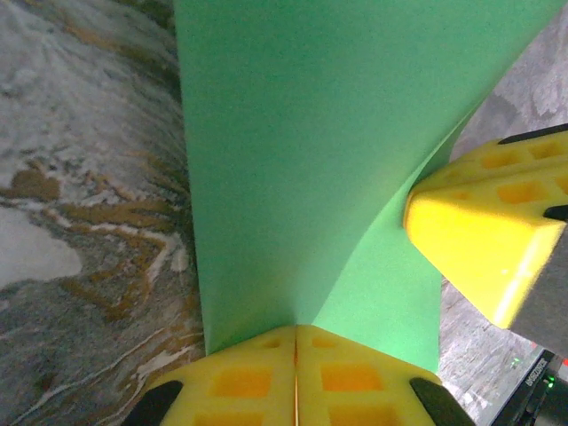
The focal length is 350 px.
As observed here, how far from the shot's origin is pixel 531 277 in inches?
3.20

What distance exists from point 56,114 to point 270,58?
0.114ft

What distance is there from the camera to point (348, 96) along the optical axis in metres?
0.08

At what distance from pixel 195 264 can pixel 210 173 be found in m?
0.02

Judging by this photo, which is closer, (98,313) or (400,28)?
(98,313)

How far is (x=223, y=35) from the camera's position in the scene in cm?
5.6

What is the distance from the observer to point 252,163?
0.220 feet

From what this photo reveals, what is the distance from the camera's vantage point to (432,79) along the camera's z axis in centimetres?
9.5

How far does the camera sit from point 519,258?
80mm

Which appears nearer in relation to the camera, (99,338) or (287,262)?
(99,338)

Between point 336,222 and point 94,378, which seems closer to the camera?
point 94,378

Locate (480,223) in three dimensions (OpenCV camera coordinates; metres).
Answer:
(0.048, 0.002, 0.086)

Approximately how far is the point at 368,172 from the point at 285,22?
43 mm

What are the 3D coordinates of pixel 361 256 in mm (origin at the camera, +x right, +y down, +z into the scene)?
(21, 12, 102)

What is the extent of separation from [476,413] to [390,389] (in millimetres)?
263

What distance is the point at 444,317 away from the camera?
16.0 centimetres

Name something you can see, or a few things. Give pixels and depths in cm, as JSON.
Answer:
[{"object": "paper", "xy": [302, 161], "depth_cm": 7.4}]

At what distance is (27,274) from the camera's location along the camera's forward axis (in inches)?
1.99
